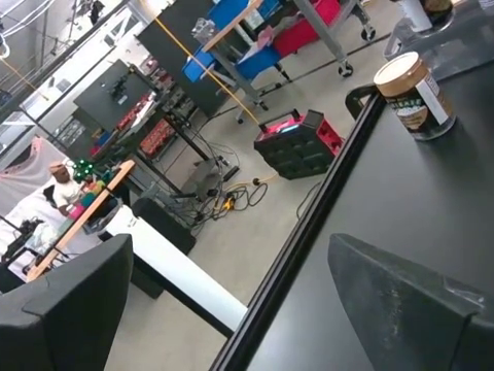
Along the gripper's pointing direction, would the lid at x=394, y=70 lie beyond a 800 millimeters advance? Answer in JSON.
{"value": false}
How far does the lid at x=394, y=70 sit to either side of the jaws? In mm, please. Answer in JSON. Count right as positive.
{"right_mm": 241}
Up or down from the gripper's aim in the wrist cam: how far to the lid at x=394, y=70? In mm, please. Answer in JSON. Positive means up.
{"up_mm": 53}
